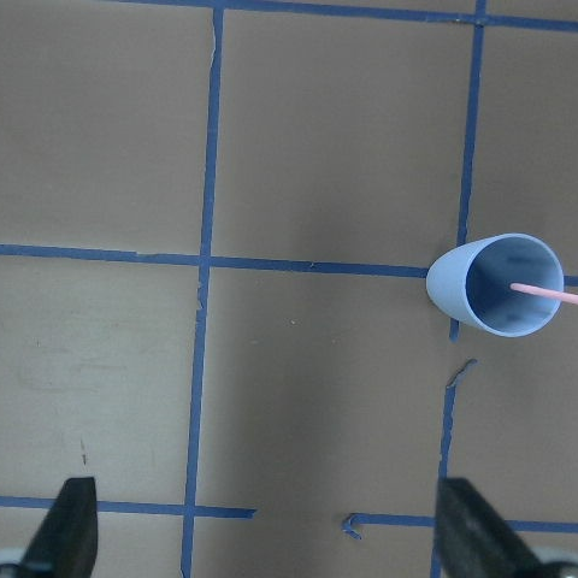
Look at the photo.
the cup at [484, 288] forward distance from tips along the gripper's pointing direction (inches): 14.4
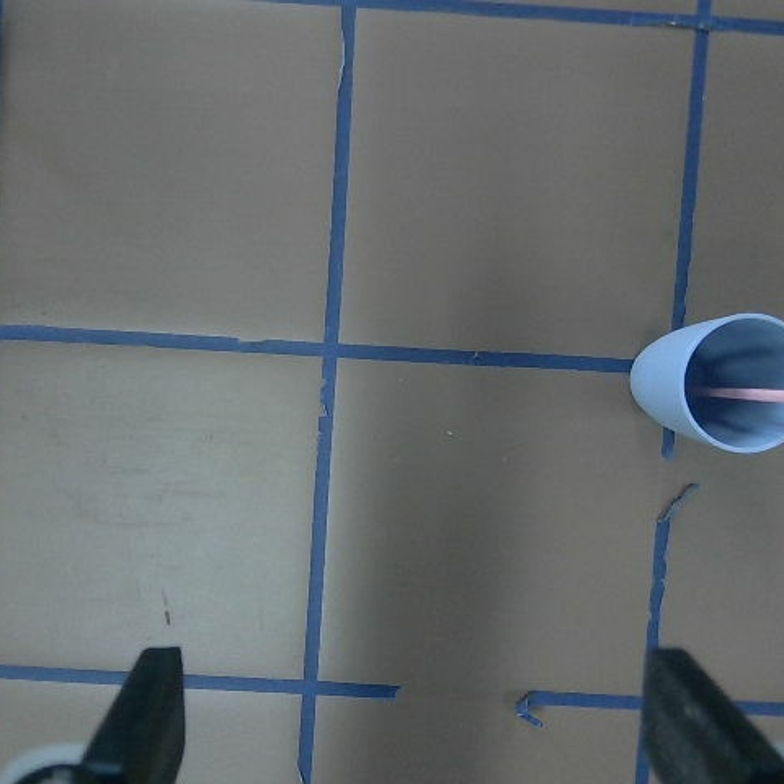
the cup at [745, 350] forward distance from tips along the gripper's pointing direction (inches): 12.5
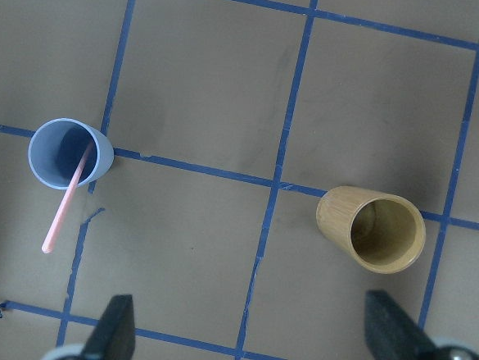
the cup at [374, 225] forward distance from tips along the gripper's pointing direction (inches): 13.4
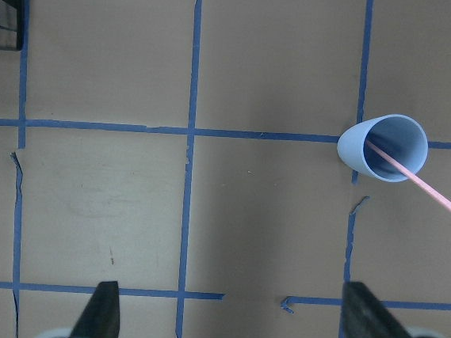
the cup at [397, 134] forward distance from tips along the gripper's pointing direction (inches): 12.4
